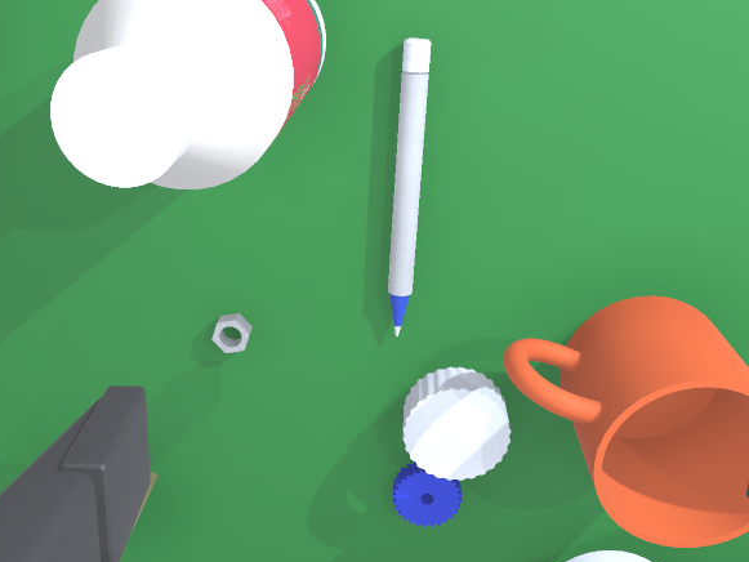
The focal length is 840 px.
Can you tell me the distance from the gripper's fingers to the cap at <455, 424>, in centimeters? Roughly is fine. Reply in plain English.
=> The separation between the fingertips and the cap at <455, 424> measures 24 cm.
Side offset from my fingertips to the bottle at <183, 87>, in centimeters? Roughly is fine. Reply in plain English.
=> Relative to the jaws, the side-to-side position of the bottle at <183, 87> is 5 cm left.
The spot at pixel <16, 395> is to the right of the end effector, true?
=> No.
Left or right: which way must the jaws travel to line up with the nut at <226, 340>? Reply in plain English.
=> Relative to the end effector, the nut at <226, 340> falls on the left.
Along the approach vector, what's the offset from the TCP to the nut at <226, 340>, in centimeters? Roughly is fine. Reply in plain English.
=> The along-axis distance from the fingertips to the nut at <226, 340> works out to 24 cm.
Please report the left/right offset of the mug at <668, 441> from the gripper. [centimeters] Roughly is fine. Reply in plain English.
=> The lateral move that lines the hand up with the mug at <668, 441> is 14 cm right.
